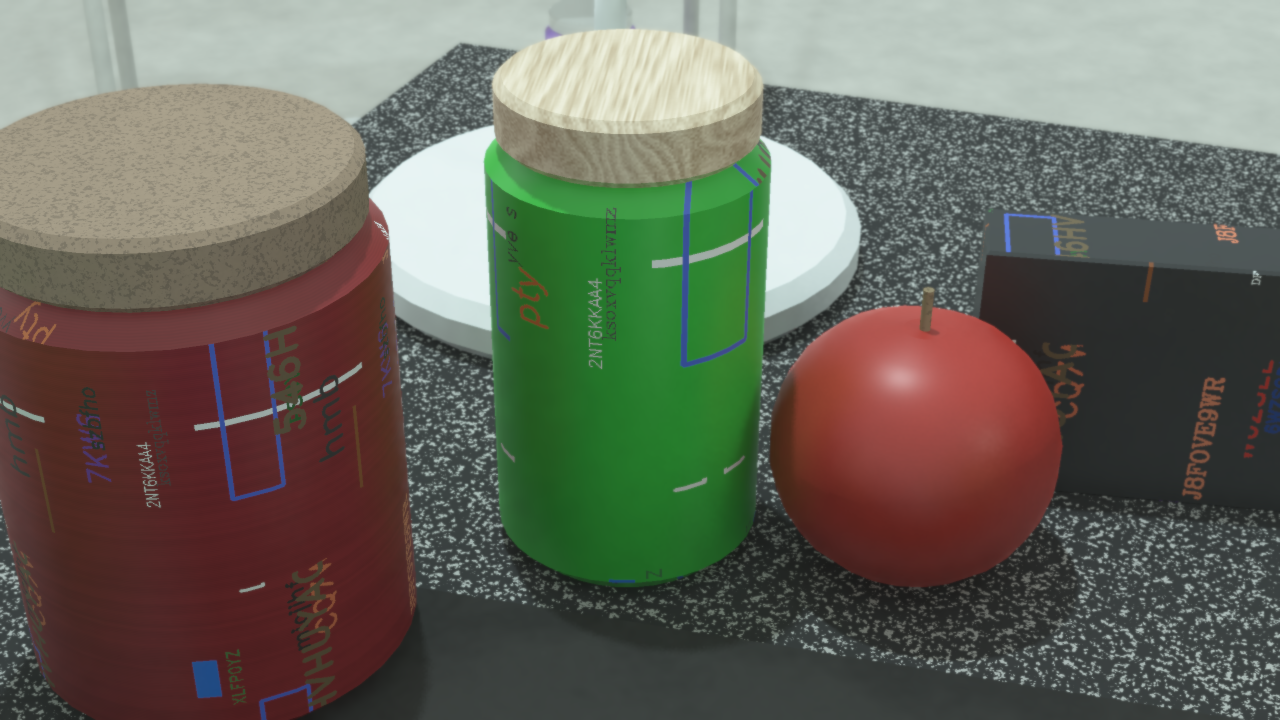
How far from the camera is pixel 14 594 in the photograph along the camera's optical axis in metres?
0.412

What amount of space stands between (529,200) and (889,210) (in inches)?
10.10

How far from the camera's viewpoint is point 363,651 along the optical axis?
1.210 feet

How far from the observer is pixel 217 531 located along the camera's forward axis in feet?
1.092

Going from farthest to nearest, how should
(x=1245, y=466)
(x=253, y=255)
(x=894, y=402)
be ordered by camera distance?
(x=1245, y=466), (x=894, y=402), (x=253, y=255)

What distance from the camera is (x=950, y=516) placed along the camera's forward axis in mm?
381

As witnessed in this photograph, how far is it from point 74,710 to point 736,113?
193 millimetres

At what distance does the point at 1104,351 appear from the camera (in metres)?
0.427

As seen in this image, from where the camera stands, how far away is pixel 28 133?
34.5 cm

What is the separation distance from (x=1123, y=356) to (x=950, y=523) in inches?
3.05

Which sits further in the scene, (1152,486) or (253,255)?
(1152,486)

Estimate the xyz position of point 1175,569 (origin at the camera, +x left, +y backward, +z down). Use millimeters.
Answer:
(-131, -422, 51)

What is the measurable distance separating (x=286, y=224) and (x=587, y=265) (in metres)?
0.073

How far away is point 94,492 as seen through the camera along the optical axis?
328 mm

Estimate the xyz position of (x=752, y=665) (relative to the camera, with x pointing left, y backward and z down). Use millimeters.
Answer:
(-25, -386, 68)

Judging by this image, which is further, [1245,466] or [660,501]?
[1245,466]

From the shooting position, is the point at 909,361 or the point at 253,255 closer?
the point at 253,255

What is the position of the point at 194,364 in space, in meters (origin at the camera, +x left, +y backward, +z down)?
(0.081, -0.314, 0.001)

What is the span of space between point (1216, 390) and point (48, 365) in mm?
275

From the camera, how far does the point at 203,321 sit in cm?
31.4

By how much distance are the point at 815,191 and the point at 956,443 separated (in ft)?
0.667

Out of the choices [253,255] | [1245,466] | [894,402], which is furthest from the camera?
[1245,466]

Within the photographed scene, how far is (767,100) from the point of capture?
2.241ft
